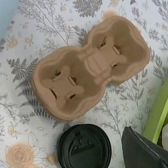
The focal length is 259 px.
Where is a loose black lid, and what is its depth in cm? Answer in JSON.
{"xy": [83, 151], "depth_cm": 42.9}
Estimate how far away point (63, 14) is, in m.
0.485
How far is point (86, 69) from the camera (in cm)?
41.4
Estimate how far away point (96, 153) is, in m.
0.440
